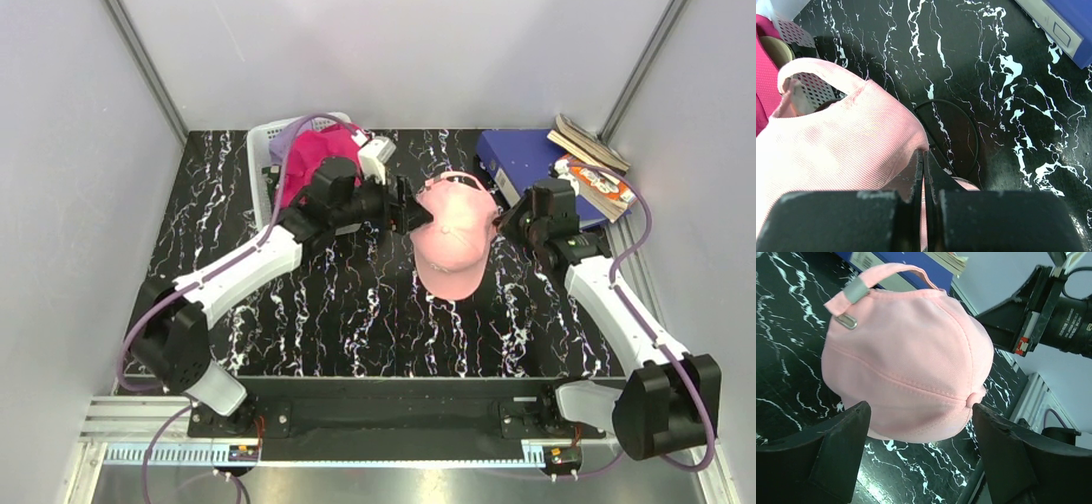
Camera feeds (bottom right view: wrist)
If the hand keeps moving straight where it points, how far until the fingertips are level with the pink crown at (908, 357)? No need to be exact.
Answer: That'd be 4 cm.
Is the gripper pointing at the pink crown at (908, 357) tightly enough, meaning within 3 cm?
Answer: Yes
